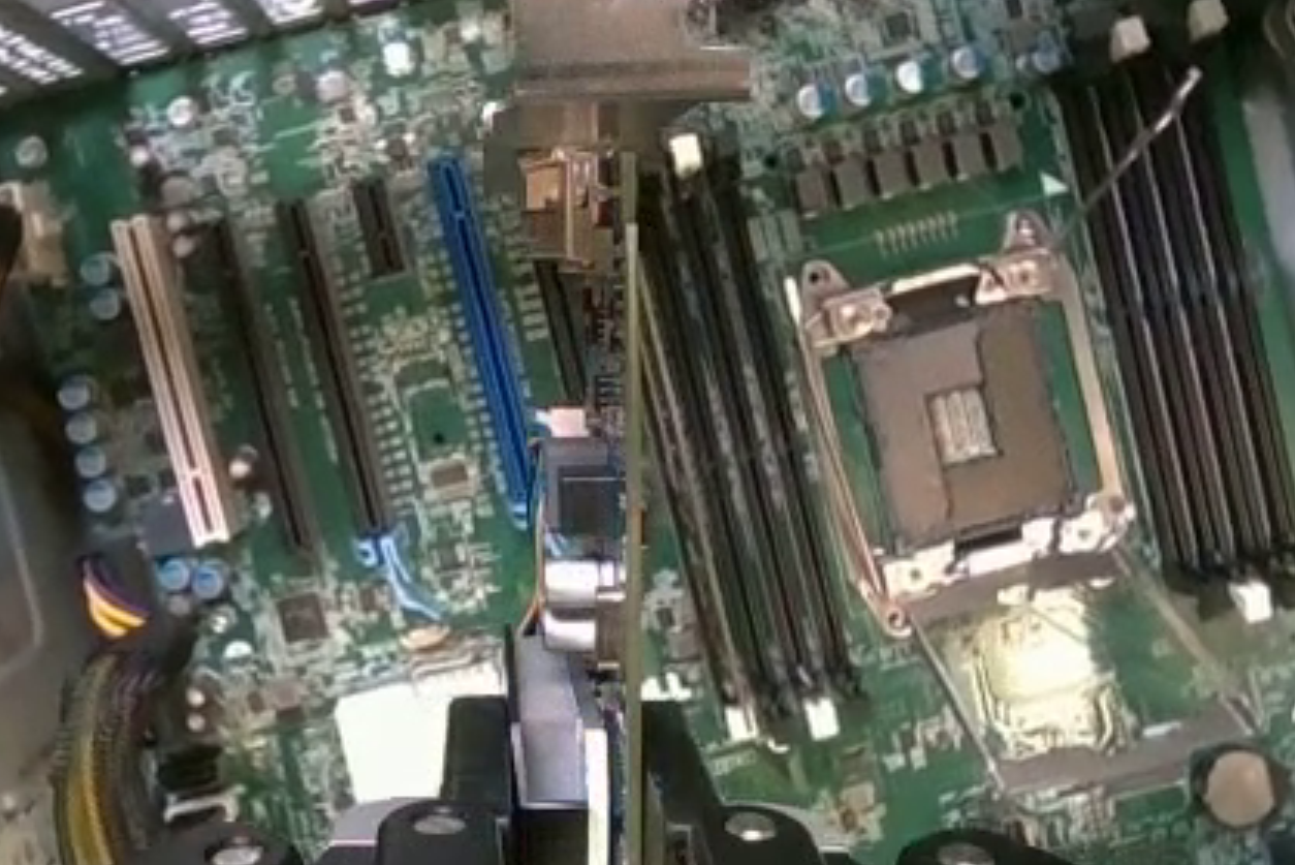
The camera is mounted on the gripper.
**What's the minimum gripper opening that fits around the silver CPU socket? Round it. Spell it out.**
Eight centimetres

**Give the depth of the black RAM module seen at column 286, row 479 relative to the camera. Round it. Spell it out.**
Thirty-two centimetres

